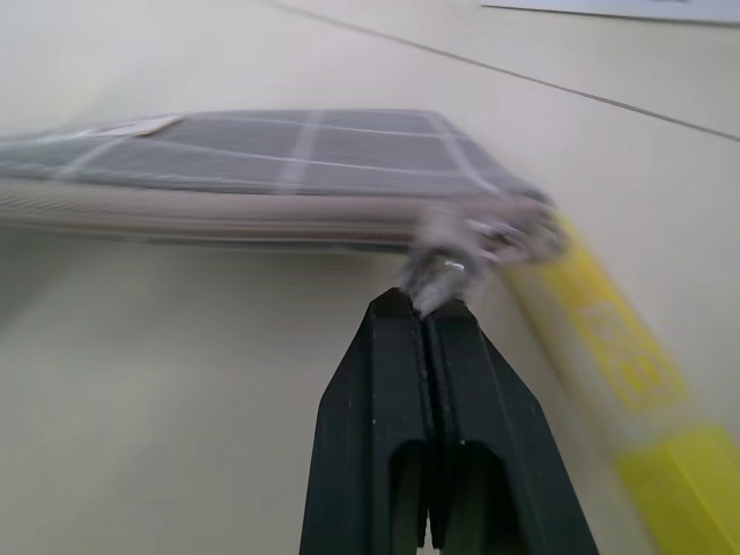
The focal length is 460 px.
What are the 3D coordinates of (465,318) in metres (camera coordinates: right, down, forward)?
(0.016, 0.007, 0.074)

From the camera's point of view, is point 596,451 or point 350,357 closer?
point 350,357

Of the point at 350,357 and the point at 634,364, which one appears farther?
the point at 634,364

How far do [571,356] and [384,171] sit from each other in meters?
0.068

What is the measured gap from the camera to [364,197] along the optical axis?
8.5cm

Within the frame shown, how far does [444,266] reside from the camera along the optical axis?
0.269 feet

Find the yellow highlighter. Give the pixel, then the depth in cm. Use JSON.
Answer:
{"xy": [601, 337], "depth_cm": 11.6}

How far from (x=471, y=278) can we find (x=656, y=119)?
6.39 inches

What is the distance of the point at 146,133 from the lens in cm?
12.3

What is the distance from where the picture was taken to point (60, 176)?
9.1 centimetres

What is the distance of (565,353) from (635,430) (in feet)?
0.078

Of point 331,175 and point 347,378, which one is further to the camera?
point 331,175

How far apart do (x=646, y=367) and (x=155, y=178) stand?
0.119 meters

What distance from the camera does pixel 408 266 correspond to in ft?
0.282

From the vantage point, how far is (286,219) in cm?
8.6

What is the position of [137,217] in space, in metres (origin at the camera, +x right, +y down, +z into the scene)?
(-0.044, -0.011, 0.087)

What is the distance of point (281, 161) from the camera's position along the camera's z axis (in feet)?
0.353

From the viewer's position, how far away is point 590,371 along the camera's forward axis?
114 millimetres
